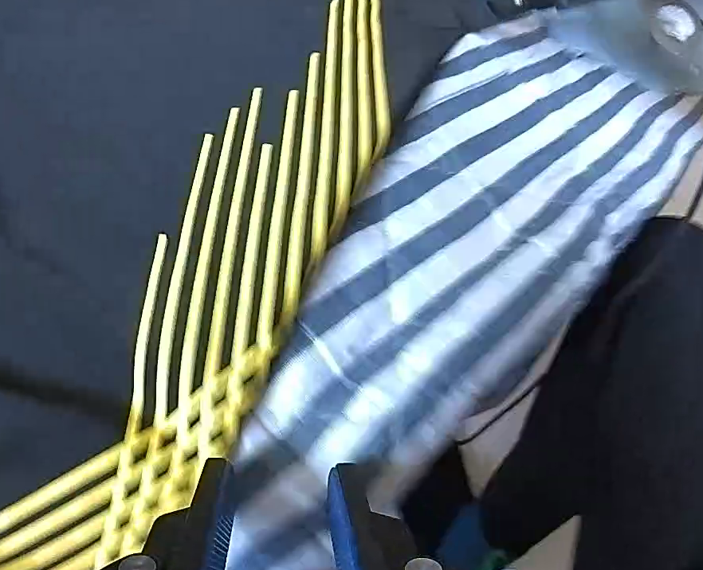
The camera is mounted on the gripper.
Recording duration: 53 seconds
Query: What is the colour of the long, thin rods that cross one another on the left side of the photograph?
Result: Yellow
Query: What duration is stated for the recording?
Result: The stated duration of the recording is 53 seconds.
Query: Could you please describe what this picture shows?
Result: The picture shows a gripper with blue inner surfaces near a blue-and-white striped, sheet-like item, beside a lattice of thin yellow rods on a dark surface.
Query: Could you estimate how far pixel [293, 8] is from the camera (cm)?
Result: 25.3 cm.
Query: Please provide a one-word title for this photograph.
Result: Stripes
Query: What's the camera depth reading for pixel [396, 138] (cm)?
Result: 22.8 cm.
